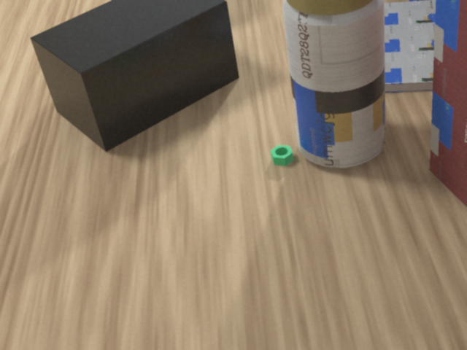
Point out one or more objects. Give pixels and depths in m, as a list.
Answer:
- box (136, 63): 0.609 m

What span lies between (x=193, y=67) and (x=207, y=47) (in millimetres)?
22

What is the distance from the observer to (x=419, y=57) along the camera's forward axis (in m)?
0.66

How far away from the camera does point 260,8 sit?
2.609 feet

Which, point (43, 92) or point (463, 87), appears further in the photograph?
point (43, 92)

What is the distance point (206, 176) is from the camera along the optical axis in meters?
0.59

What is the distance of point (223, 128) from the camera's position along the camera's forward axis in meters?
0.63

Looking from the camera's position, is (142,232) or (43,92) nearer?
(142,232)

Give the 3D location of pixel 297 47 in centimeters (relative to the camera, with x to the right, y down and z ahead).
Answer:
(4.5, -8.9, 51.0)

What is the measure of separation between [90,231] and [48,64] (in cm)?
17.0

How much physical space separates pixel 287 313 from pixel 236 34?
14.73 inches

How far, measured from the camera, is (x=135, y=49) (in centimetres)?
60.2

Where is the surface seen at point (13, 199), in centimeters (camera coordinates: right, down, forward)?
(-18.1, 2.0, 60.0)

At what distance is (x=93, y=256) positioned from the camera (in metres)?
0.54

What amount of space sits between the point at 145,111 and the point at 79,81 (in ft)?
0.23

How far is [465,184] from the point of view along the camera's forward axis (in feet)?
1.67

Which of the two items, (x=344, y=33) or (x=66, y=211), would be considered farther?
(x=66, y=211)

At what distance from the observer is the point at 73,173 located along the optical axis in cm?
61.5
